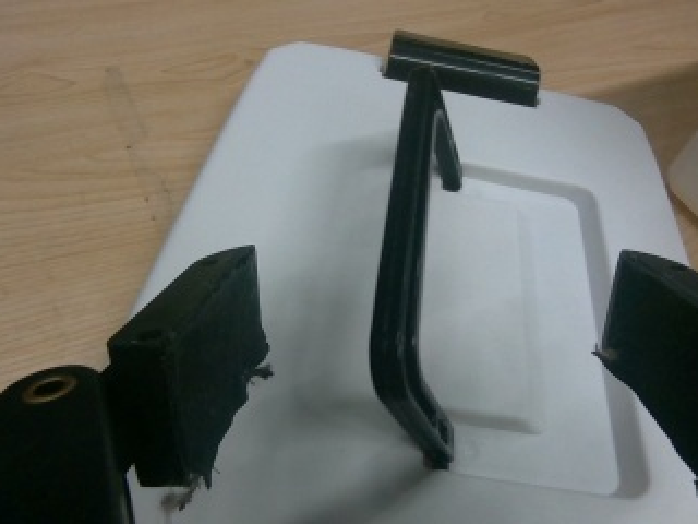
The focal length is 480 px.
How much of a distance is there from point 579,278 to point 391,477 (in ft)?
0.306

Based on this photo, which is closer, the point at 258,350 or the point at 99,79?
the point at 258,350

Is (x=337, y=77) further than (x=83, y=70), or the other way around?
(x=83, y=70)

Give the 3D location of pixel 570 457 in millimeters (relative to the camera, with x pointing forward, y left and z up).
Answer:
(122, -60, -53)

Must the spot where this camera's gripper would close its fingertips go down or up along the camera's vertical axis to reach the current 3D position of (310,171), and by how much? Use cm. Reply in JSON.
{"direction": "up", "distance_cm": 4.0}

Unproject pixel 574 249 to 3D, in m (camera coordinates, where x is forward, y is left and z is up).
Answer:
(0.164, -0.081, 0.004)

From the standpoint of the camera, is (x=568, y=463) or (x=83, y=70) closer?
(x=568, y=463)

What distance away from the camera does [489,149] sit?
18.4cm

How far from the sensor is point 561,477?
4.70 inches

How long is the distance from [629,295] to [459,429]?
59 millimetres

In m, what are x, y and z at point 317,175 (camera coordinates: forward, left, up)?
(0.169, 0.011, 0.030)

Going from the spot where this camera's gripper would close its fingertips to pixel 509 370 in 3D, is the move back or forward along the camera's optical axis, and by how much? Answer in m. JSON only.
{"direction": "forward", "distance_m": 0.022}

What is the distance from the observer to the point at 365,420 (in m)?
0.123

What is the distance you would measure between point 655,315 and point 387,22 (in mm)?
256

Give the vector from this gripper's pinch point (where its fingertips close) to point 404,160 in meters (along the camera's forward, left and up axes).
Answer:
(0.001, 0.006, 0.032)

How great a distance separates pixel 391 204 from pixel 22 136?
7.01 inches

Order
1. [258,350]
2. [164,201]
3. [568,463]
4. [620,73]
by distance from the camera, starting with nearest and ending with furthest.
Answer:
[258,350], [568,463], [164,201], [620,73]

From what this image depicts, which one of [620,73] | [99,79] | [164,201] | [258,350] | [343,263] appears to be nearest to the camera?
[258,350]

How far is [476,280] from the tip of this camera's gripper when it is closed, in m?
0.044

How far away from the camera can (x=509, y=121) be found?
0.195 meters

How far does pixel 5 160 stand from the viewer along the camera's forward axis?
197 mm

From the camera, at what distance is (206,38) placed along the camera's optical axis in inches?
10.08

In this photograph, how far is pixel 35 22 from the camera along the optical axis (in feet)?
0.820

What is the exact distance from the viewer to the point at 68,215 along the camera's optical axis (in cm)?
18.4

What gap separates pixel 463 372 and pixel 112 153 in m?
0.166

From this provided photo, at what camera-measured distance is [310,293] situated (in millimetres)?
140

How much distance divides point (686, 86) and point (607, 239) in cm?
19.4
